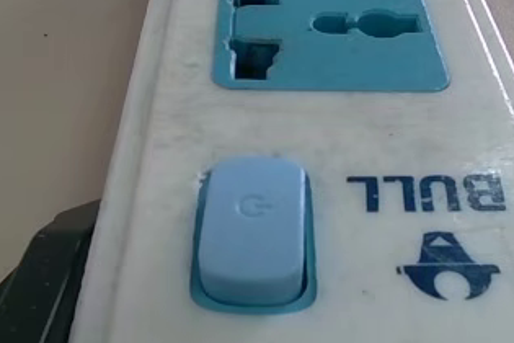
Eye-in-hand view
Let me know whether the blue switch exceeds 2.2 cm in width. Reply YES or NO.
NO
